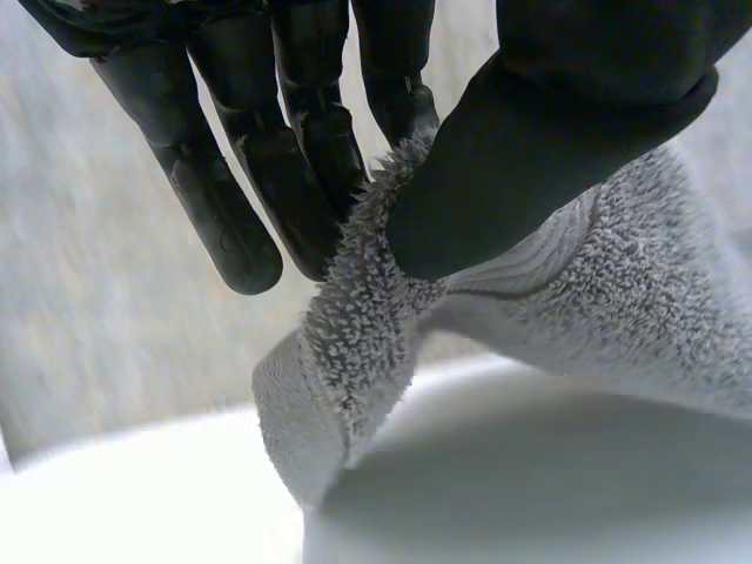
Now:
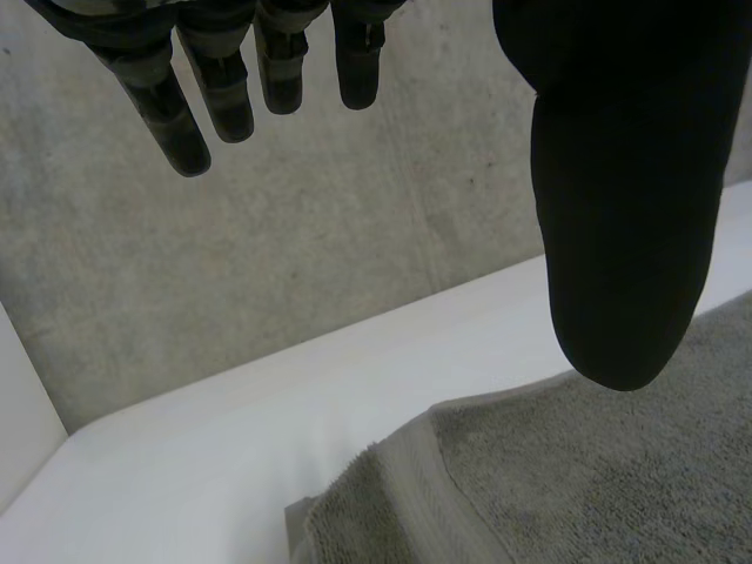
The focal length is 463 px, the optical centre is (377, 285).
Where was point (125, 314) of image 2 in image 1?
[106, 331]
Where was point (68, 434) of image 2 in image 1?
[11, 463]
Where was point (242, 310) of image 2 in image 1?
[242, 347]
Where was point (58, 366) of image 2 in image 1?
[16, 380]
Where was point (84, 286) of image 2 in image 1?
[65, 292]
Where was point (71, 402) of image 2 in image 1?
[22, 425]
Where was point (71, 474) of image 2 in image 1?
out of view
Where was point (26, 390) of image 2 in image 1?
out of view
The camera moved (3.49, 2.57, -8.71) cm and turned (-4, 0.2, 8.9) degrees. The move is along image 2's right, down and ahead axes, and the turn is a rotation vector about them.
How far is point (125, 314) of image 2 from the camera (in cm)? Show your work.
Same point in image 1: (106, 331)
Lens distortion: small
Without the rotation = (106, 331) rotated by (4, -0.2, -8.9) degrees = (114, 340)
Parallax in y = 340 - 314 = 26 px
Pixels from centre = 340 - 285 = 55 px
Depth = (focal length · move down - pixels from centre · move ahead) / parallax = (463 · 2.57 - 55 · (-8.71)) / 26 = (1189.91 - (-479.05)) / 26 = 1668.96 / 26 = 64.2 cm
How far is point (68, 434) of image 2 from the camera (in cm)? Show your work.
Same point in image 1: (11, 463)
Lens distortion: small
Without the rotation = (11, 463) rotated by (4, -0.2, -8.9) degrees = (47, 480)
Parallax in y = 480 - 434 = 46 px
Pixels from centre = 480 - 285 = 195 px
Depth = (focal length · move down - pixels from centre · move ahead) / parallax = (463 · 2.57 - 195 · (-8.71)) / 46 = (1189.91 - (-1698.45)) / 46 = 2888.36 / 46 = 62.8 cm
